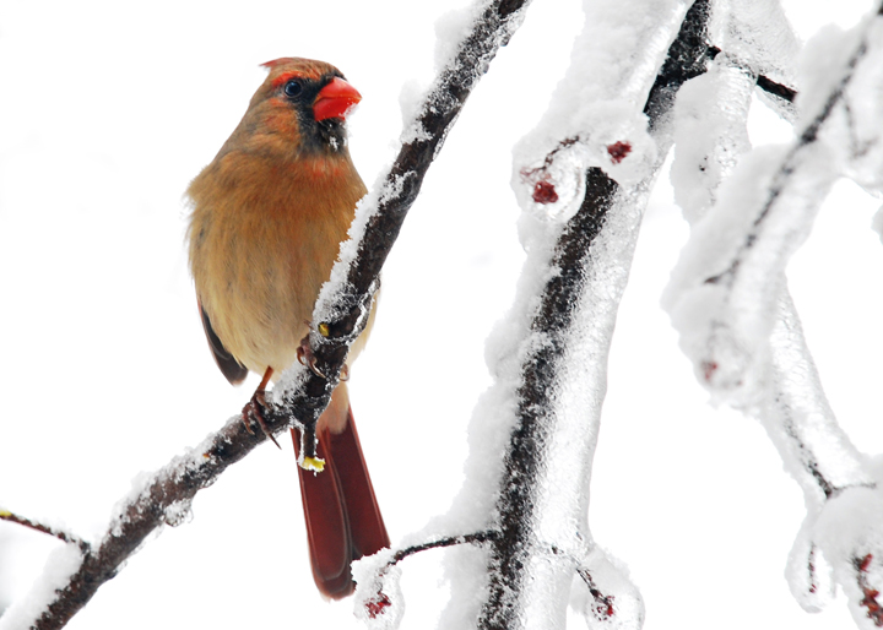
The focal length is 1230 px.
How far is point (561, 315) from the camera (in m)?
0.292
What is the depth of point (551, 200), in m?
0.251
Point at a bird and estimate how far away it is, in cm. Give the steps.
Position in the image: (282, 282)
Edge pixels: (264, 65), (334, 598)
Size in pixels = √((334 - 264)² + (598 - 65)²) = 538 px
True size ≈ 19.5 cm
Distance = focal length × true size / size in pixels = 1230 × 19.5 / 538 = 44.6 cm
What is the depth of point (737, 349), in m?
0.218
